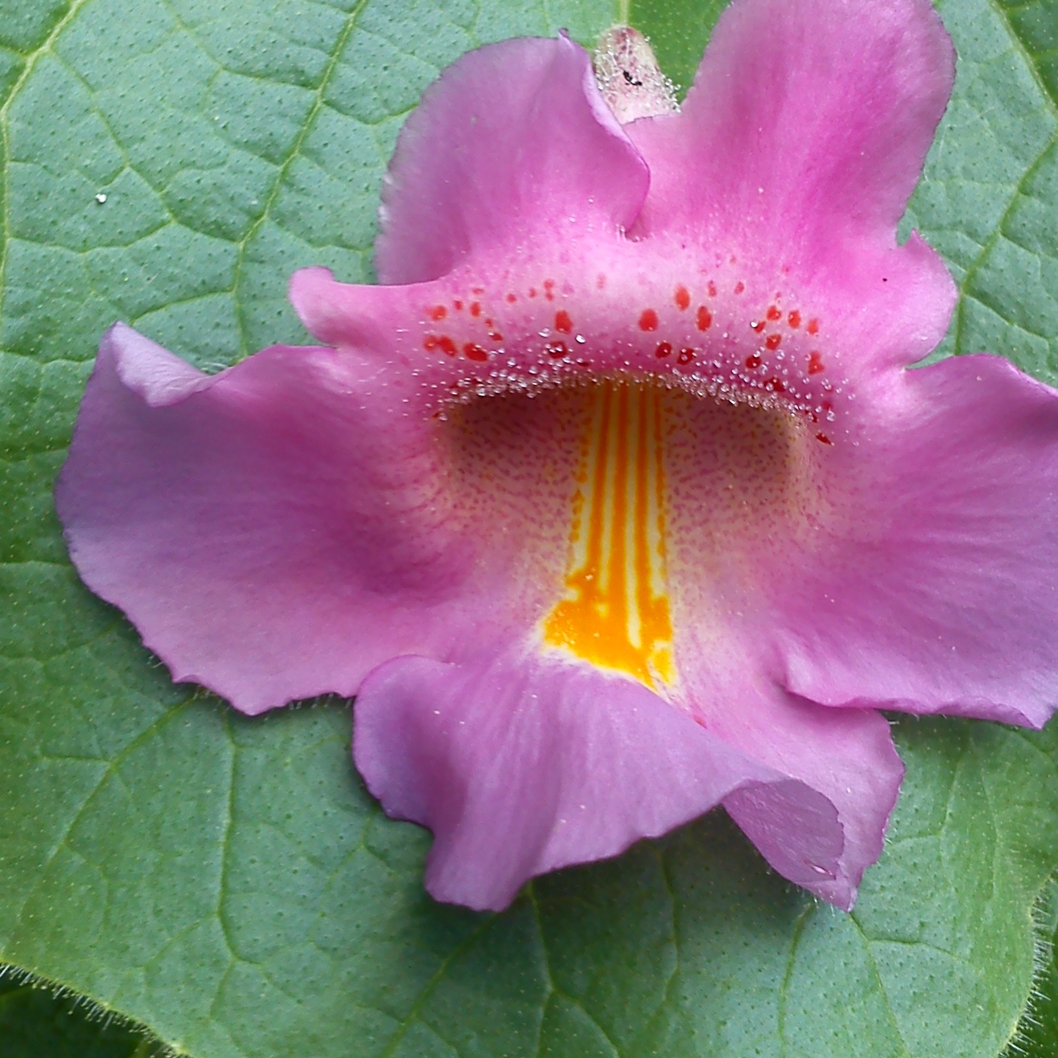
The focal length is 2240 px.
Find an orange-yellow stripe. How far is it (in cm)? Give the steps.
Position in the image: (617, 541)
Opposite edges: (614, 668), (624, 380)
Apparent size = sqrt((624 - 614)^2 + (668 - 380)^2) = 288 px
Physical size: about 1.5 cm
Depth = focal length * physical size / apparent size = 2240 * 1.5 / 288 = 11.7 cm
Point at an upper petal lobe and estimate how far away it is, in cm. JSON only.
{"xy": [803, 113], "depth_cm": 10.5}
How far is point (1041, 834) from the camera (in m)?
0.115
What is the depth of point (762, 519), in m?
0.113
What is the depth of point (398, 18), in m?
0.115
